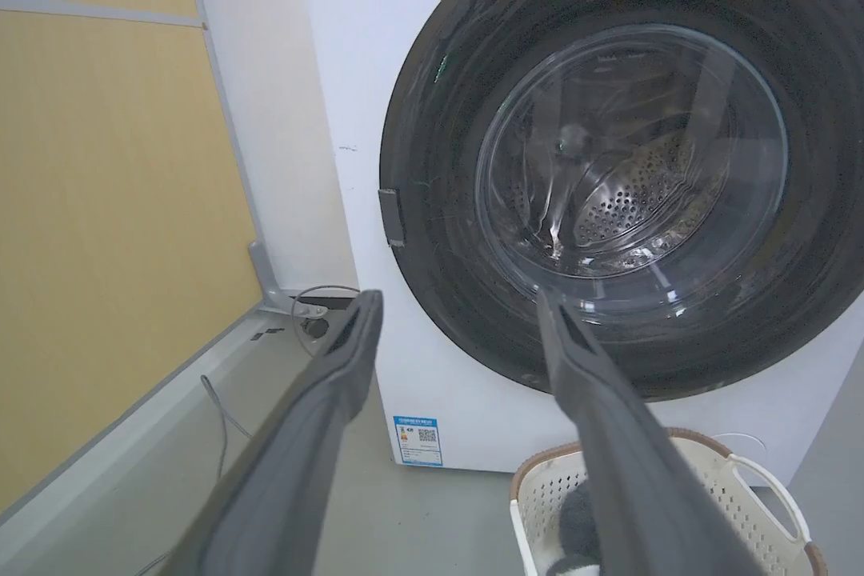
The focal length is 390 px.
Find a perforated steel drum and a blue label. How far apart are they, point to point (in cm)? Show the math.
Perforated steel drum: pixel (631, 201), depth ≈ 45.9 cm
Blue label: pixel (418, 438), depth ≈ 61.9 cm
Difference in the image plane ≈ 43.9 cm
Depth difference = 61.9 - 45.9 = 16.0 cm
Total distance = √(difference in the image plane² + depth difference²) = √(43.9² + 16.0²) = 46.7 cm
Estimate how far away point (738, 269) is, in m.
0.414
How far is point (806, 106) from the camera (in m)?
0.327
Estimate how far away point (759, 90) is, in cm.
34.7
